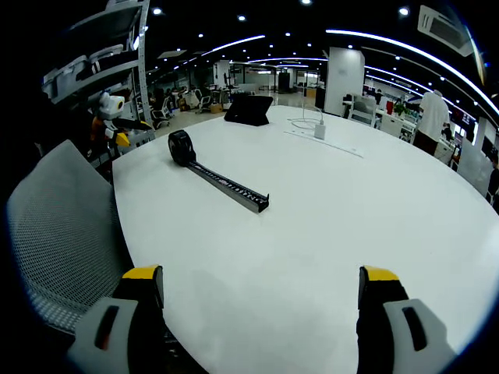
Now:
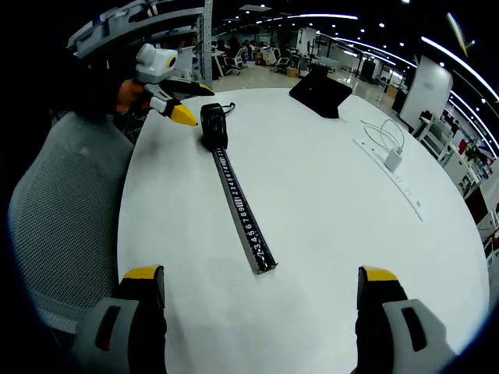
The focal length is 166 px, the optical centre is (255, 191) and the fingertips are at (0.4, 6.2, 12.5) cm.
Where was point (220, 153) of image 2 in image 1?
[193, 164]
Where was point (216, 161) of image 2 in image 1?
[193, 170]
